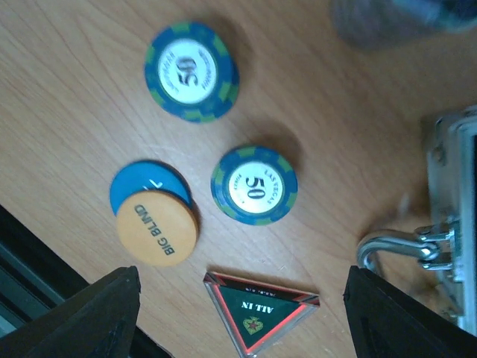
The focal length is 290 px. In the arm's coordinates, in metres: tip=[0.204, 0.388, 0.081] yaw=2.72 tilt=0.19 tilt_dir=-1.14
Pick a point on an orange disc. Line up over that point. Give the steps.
Orange disc: pixel (158, 230)
Spot straight below the gripper: (258, 214)
Offset right in the image ~ -0.058 m
Offset up in the image ~ -0.019 m
Image right, in the arm's axes = (cos(yaw), sin(yaw)) = (cos(2.72), sin(2.72)) = (-0.912, 0.409)
Image up, in the arm's axes = (-sin(yaw), cos(yaw)) = (-0.409, -0.912)
Move = offset right * image right + offset up * image up = -0.058 * (-0.912, 0.409) + (-0.019) * (-0.409, -0.912) = (0.061, -0.006) m
New position = tip + move = (0.204, 0.388) + (0.061, -0.006) = (0.265, 0.382) m
Length of the move = sqrt(0.061**2 + (-0.006)**2) = 0.061 m
Lined up to begin with (within 0.02 m)? 0.061 >= 0.02, so no
